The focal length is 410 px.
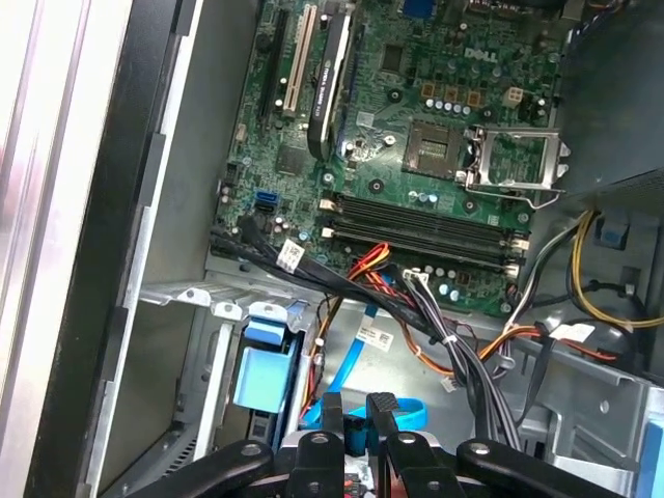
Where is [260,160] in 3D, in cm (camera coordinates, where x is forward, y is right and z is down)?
(32.7, -5.4, -7.4)

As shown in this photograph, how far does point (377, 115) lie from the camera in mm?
328

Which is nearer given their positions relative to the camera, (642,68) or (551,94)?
(642,68)

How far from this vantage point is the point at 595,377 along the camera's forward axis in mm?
211

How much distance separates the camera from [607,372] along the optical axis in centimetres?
19.6

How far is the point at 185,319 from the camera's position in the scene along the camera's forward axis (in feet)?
1.042

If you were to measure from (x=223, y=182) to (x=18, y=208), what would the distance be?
18.8cm

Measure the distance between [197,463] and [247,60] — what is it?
1.022ft

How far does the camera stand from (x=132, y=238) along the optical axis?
17.4 cm

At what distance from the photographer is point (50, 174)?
0.350 metres

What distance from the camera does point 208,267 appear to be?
0.334 m

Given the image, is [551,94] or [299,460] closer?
[299,460]

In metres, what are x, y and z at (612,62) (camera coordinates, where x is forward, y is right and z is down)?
(0.270, 0.188, -0.127)

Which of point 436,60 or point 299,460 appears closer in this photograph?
point 299,460

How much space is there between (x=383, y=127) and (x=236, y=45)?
12.5 cm

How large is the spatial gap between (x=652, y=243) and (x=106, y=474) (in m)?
0.417

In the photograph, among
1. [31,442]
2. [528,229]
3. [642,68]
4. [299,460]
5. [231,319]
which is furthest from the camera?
[31,442]

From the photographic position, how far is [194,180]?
26.0 cm

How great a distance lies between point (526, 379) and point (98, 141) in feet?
1.263

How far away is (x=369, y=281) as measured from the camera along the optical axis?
269 mm

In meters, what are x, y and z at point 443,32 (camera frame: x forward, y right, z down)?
(0.329, 0.092, -0.178)

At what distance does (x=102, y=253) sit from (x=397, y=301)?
17.2cm

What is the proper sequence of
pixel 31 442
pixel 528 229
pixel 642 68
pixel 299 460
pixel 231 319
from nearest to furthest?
pixel 299 460 < pixel 231 319 < pixel 642 68 < pixel 528 229 < pixel 31 442
